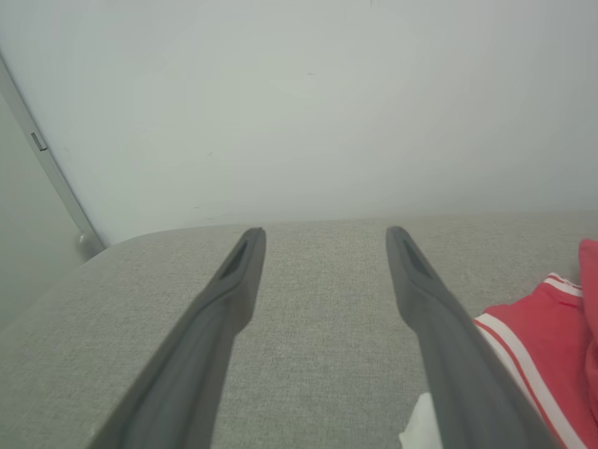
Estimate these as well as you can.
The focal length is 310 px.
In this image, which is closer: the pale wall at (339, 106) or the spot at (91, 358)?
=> the spot at (91, 358)
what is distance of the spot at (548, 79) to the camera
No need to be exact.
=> around 0.40 metres
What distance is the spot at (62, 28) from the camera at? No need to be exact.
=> around 0.52 metres
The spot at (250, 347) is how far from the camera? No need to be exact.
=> around 0.23 metres
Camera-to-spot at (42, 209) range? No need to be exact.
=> around 0.64 metres
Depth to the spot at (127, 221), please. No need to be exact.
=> around 0.71 metres
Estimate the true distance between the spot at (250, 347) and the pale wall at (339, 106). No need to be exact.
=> around 0.40 metres
